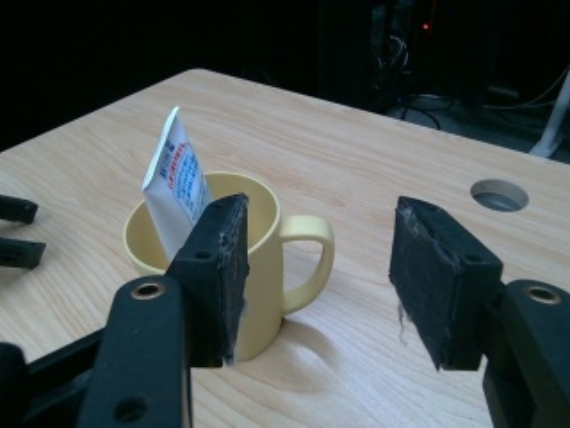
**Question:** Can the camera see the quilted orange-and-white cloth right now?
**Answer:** No

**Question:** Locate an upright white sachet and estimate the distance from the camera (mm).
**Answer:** 175,182, 167 millimetres

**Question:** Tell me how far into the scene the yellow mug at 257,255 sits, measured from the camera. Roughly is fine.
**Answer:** 197 millimetres

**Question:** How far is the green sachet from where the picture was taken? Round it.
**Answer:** This image doesn't seem to have a green sachet in it.

